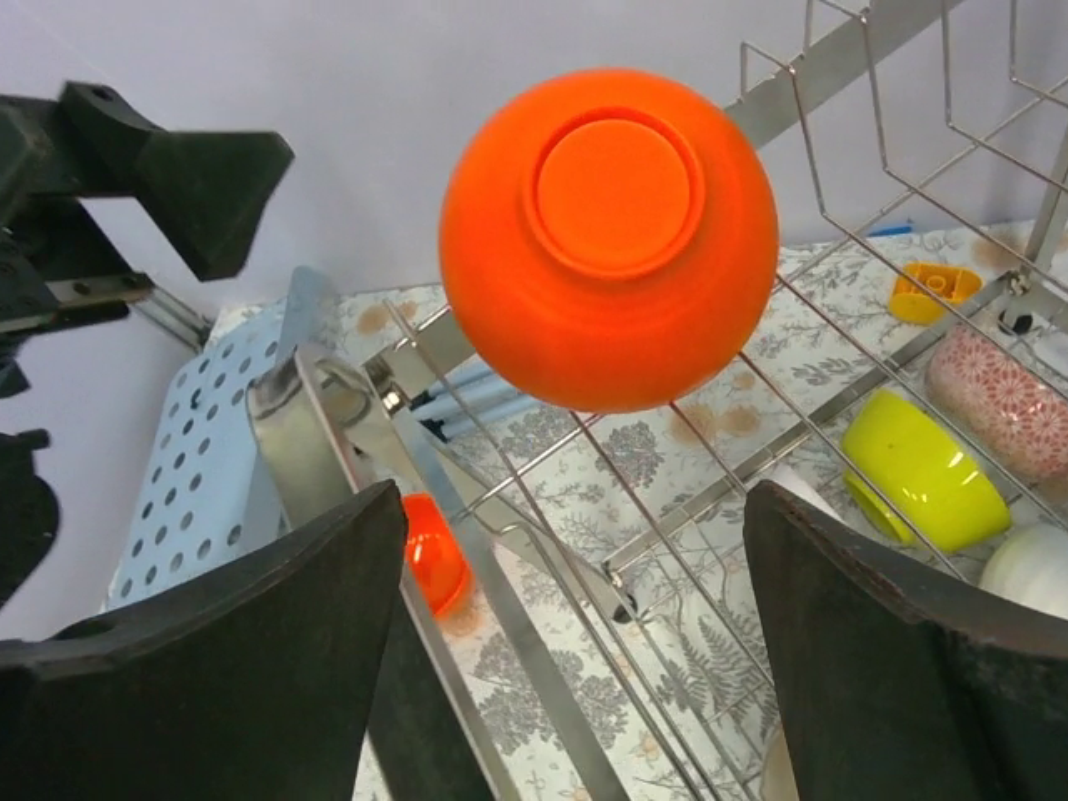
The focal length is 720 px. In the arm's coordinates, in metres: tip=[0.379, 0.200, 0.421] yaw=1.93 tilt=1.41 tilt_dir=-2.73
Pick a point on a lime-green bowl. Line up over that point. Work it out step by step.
Lime-green bowl: pixel (905, 451)
Spot straight below the gripper: (774, 724)
Offset right in the picture ≈ 0.104 m
Offset up in the picture ≈ 0.126 m
Picture right, in the arm's axes = (cos(yaw), sin(yaw)) = (cos(1.93), sin(1.93)) = (-0.352, 0.936)
Picture up, in the arm's axes = (-sin(yaw), cos(yaw)) = (-0.936, -0.352)
Move = offset right × picture right + offset up × picture up = 0.104 × (-0.352, 0.936) + 0.126 × (-0.936, -0.352) = (-0.155, 0.053) m
New position = tip + move = (0.379, 0.200) + (-0.155, 0.053) = (0.224, 0.253) m
Distance to move = √((-0.155)² + 0.053²) = 0.164 m
Lined up already (within 0.02 m)? 0.164 ≥ 0.02, so no
